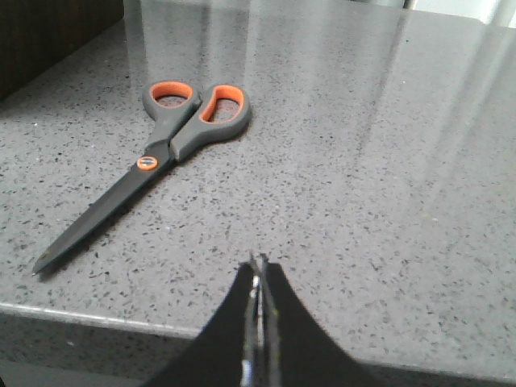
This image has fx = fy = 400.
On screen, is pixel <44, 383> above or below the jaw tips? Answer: below
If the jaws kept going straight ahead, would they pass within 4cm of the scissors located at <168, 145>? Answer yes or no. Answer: no
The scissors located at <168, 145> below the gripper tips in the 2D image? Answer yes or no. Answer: no
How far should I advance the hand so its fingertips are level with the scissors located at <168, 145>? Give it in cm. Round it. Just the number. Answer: 14
